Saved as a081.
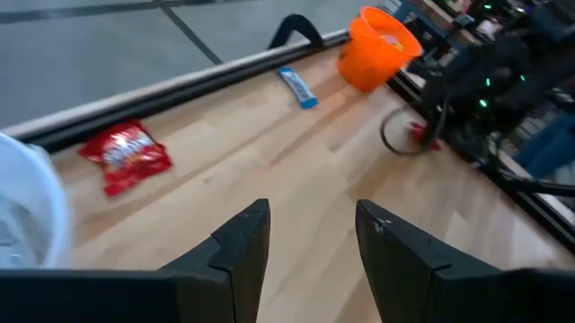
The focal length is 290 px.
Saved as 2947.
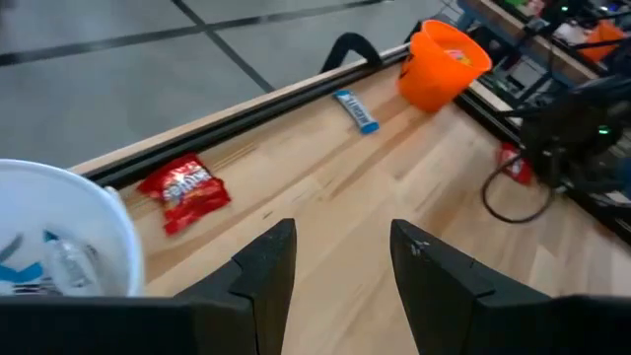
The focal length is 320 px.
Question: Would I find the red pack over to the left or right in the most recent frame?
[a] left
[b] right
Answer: [a] left

